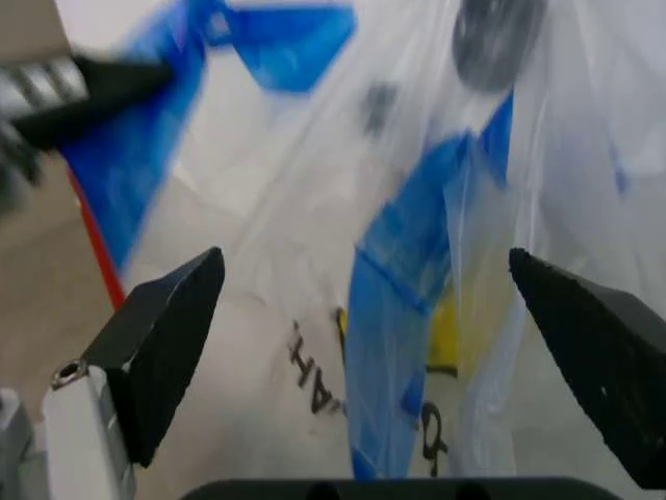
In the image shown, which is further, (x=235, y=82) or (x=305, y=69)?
(x=235, y=82)

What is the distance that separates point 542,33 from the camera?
0.212 metres

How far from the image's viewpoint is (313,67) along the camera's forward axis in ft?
0.621

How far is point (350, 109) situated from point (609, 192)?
0.212m

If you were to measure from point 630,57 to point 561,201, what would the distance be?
0.071 meters

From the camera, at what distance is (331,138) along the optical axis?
0.352 metres

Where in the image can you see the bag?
(343,240)

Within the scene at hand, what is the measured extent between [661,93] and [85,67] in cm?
30.2

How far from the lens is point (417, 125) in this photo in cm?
26.0

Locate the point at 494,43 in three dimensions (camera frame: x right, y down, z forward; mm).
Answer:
(107, -101, 215)

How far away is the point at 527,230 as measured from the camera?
236 millimetres

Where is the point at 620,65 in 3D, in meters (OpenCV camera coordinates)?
(0.177, -0.085, 0.202)

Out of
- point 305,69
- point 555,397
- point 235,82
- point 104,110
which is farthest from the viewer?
point 235,82

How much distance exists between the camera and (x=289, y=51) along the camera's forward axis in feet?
0.594

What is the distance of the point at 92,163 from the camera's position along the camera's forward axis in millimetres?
145

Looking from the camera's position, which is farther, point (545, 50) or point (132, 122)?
point (545, 50)

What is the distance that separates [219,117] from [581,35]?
359 mm

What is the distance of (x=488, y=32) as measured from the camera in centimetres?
21.4
